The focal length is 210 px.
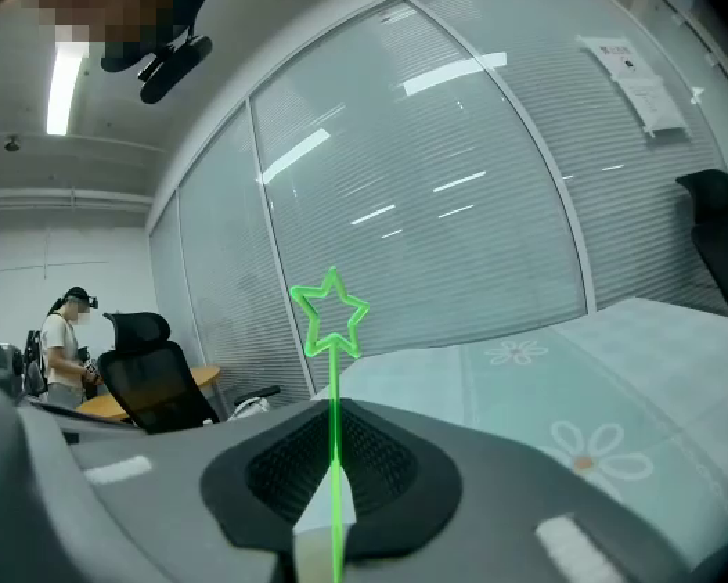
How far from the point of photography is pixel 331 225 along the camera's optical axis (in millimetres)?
811

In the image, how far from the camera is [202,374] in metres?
1.061

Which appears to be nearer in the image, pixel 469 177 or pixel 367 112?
pixel 469 177

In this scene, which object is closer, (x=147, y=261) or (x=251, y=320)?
(x=251, y=320)

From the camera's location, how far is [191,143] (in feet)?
4.020

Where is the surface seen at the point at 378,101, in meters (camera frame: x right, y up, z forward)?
(0.079, 0.751, 0.672)

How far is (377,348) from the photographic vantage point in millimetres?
780

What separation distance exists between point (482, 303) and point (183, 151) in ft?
8.205

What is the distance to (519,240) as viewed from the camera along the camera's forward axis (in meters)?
0.562

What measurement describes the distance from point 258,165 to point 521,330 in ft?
4.521

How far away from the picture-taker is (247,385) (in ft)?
3.877

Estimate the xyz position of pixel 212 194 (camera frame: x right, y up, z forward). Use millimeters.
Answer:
(-1014, 675, 1134)

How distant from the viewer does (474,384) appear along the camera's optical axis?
40.3 cm

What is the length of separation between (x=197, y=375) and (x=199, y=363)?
0.565 meters

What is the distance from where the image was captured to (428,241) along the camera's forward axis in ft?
2.209

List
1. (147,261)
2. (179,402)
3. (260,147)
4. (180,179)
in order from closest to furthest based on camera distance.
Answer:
(179,402)
(260,147)
(180,179)
(147,261)

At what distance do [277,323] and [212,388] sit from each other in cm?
115.6

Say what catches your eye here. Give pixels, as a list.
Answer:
- thin green star stick [332, 399]
- person [64, 344]
